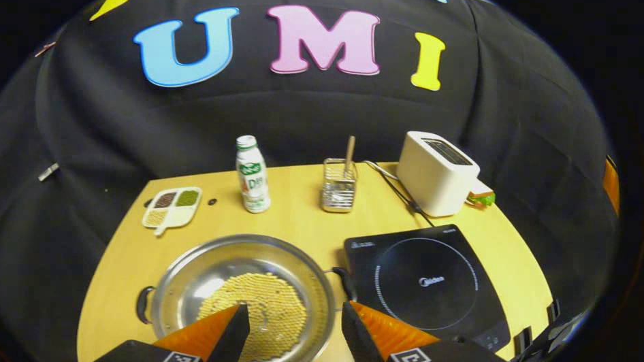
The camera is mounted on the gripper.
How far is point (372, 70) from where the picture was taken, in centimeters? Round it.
The depth is 62 centimeters.
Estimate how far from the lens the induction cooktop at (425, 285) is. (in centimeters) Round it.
Estimated at 28 centimeters.
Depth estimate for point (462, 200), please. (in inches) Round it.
It's roughly 18 inches from the lens.
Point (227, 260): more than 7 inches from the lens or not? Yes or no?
yes
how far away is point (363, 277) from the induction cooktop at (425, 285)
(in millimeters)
Approximately 103 millimeters.
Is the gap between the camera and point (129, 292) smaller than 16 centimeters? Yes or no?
no
